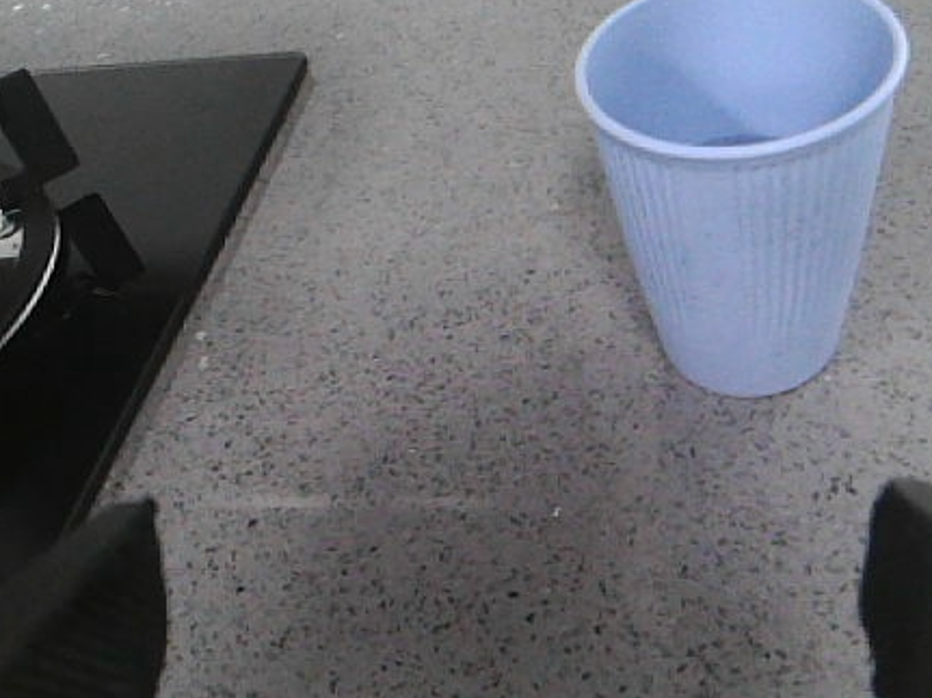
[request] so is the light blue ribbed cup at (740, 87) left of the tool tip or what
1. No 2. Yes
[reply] 1. No
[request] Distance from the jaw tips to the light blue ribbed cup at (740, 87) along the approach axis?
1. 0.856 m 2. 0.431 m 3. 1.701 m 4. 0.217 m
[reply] 4. 0.217 m
